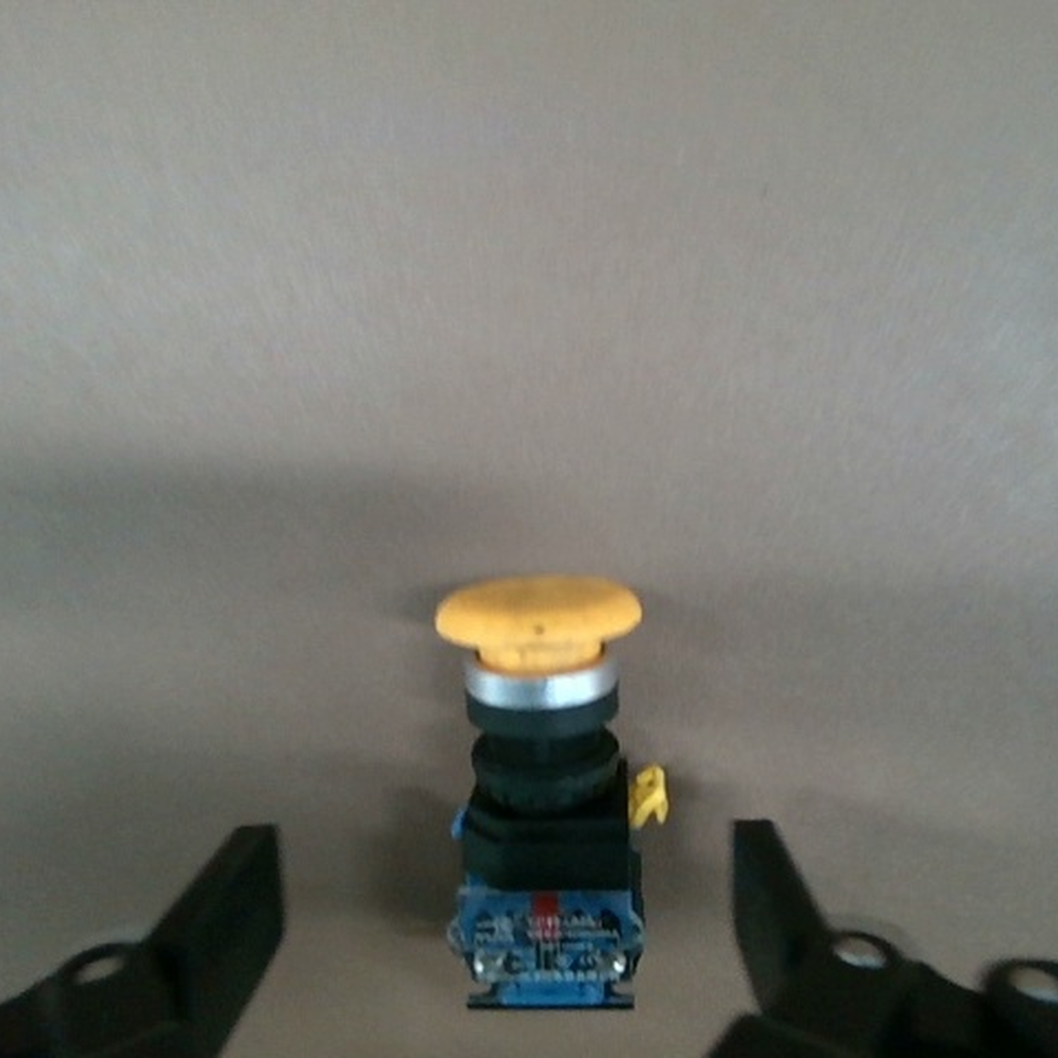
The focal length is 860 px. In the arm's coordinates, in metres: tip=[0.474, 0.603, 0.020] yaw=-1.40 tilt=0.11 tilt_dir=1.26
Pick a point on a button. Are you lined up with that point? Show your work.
Button: at (541, 794)
Going straight down, the gripper lands at: (506, 842)
Gap right in the image ≈ 0.007 m
Gap up in the image ≈ 0.012 m
Image right, in the arm's axes = (cos(yaw), sin(yaw)) = (cos(-1.40), sin(-1.40)) = (0.170, -0.985)
Image up, in the arm's axes = (-sin(yaw), cos(yaw)) = (0.985, 0.170)
Move = gap right × image right + gap up × image up = 0.007 × (0.170, -0.985) + 0.012 × (0.985, 0.170) = (0.013, -0.005) m
Target = tip + move = (0.474, 0.603) + (0.013, -0.005) = (0.487, 0.598) m
Distance to move = √(0.013² + (-0.005)²) = 0.014 m
Lined up (within 0.02 m)? 0.014 < 0.02, so yes
